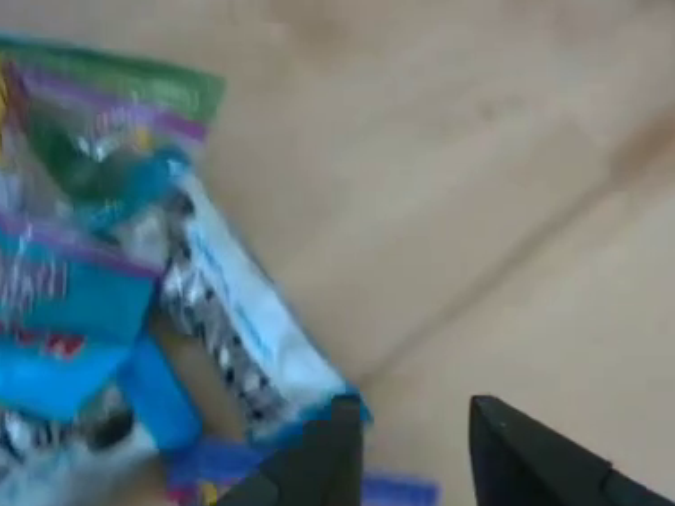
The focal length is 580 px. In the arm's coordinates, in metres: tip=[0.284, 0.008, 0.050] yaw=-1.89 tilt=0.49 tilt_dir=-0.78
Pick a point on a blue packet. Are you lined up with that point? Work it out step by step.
Blue packet: pixel (31, 369)
Spot straight below the gripper: (354, 403)
Error right in the picture ≈ -0.082 m
Error up in the picture ≈ 0.010 m
Picture right, in the arm's axes = (cos(yaw), sin(yaw)) = (cos(-1.89), sin(-1.89)) = (-0.314, -0.949)
Picture up, in the arm's axes = (-sin(yaw), cos(yaw)) = (0.949, -0.314)
Move = error right × picture right + error up × picture up = -0.082 × (-0.314, -0.949) + 0.010 × (0.949, -0.314) = (0.035, 0.075) m
Goal = tip + move = (0.284, 0.008) + (0.035, 0.075) = (0.319, 0.083) m
Length of the move = √(0.035² + 0.075²) = 0.083 m
Lined up (within 0.02 m)? 0.083 ≥ 0.02, so no
